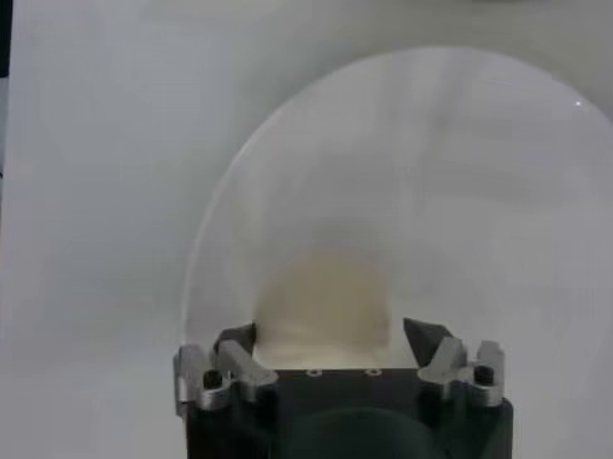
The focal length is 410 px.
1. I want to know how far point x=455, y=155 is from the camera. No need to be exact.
It's roughly 0.25 meters from the lens.
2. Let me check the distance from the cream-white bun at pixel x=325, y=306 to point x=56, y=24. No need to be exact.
~0.22 meters
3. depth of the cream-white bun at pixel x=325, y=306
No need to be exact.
Its depth is about 0.25 meters.
